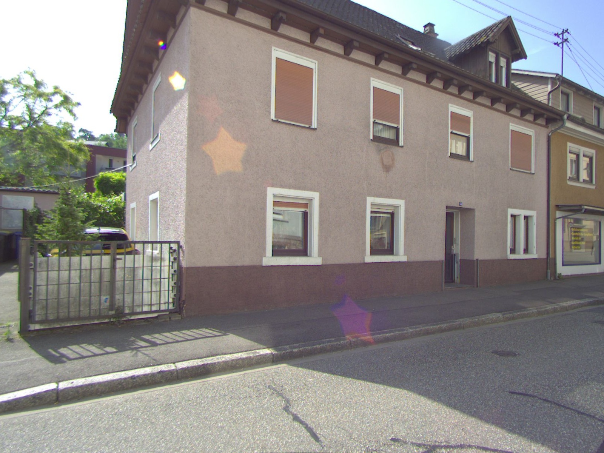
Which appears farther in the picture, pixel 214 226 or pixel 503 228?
pixel 503 228

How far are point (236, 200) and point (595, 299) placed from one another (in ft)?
31.0

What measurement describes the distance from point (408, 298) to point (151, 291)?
5.47m

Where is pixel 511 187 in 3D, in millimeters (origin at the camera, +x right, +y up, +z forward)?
(6636, 1195, 11776)

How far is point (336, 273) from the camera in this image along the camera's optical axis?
8120 millimetres

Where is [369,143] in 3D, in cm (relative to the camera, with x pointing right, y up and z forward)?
(155, 184, 860)

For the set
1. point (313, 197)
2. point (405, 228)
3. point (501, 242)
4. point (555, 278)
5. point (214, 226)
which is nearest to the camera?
point (214, 226)

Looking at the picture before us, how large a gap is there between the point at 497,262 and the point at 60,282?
11197 millimetres

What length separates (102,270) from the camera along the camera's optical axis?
19.7 feet

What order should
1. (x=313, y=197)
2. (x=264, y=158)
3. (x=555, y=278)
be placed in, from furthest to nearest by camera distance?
(x=555, y=278)
(x=313, y=197)
(x=264, y=158)

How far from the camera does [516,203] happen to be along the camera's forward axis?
12.0 meters

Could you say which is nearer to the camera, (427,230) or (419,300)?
(419,300)

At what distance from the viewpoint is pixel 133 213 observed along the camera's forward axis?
1122 cm

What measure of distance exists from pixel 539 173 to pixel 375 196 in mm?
7654

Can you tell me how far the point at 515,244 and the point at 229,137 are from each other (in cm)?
1001

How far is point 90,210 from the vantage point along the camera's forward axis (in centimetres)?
1843

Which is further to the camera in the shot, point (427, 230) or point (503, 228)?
point (503, 228)

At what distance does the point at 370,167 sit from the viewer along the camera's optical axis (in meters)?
8.59

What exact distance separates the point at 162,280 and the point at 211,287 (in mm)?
836

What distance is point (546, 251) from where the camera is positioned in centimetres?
1295

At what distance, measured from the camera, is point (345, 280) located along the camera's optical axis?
27.2ft

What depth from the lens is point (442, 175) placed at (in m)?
9.99

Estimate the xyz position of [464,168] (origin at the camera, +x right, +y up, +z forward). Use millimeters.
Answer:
(4585, 1573, 10492)
